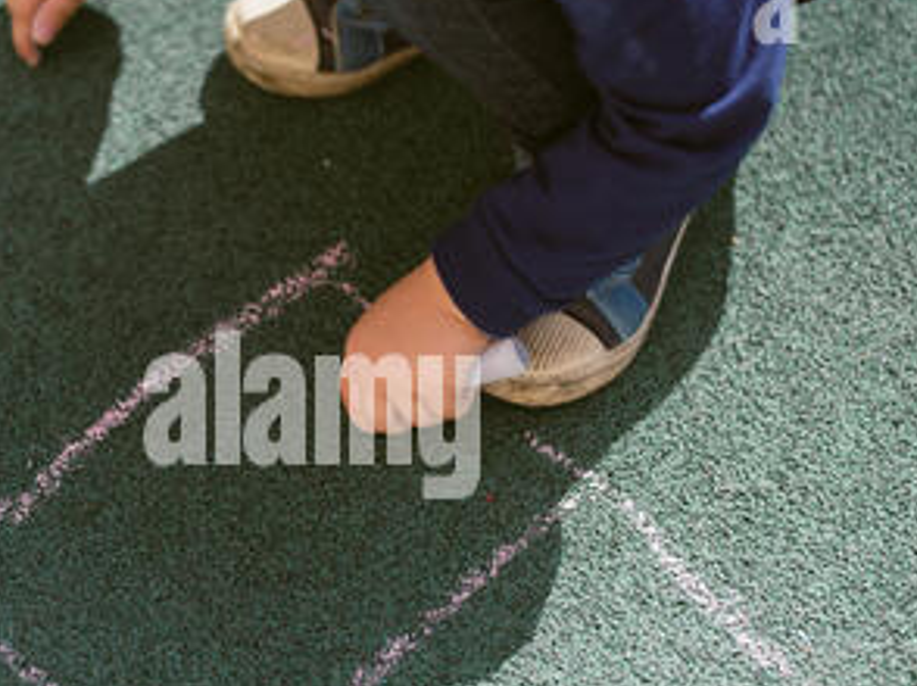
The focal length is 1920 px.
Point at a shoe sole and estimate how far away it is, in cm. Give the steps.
Location: (600, 369)
Opposite edges: (525, 406), (690, 219)
Size in the image = sqrt((690 - 525)^2 + (406 - 219)^2) = 249 px
True size ≈ 14.2 cm
Distance from the camera = focal length * true size / size in the image = 1920 * 14.2 / 249 = 109.5 cm
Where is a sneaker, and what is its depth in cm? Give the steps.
Location: (594, 332)
Opposite edges: (519, 403), (687, 226)
Size in the image = sqrt((687 - 519)^2 + (403 - 226)^2) = 244 px
True size ≈ 13.8 cm
Distance from the camera = focal length * true size / size in the image = 1920 * 13.8 / 244 = 108.6 cm
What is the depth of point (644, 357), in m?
1.115
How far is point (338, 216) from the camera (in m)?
1.149
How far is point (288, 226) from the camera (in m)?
1.146
